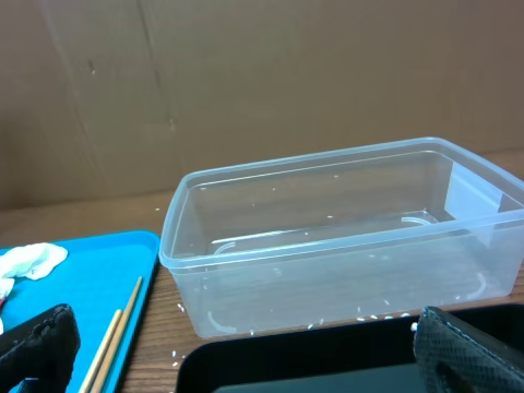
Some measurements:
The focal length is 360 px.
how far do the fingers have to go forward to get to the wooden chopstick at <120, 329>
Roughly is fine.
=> 186 millimetres
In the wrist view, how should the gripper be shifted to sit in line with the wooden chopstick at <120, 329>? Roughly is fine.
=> left 122 millimetres, down 191 millimetres
